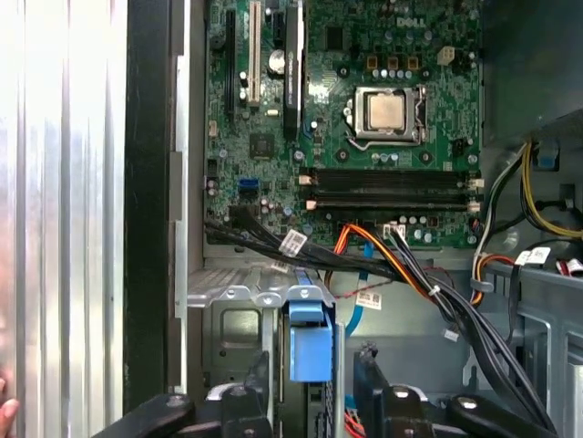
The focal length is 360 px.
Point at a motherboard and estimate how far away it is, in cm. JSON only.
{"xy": [344, 118], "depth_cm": 32.0}
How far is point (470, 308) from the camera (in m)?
0.26
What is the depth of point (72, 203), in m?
0.33
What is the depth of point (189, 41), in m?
0.17
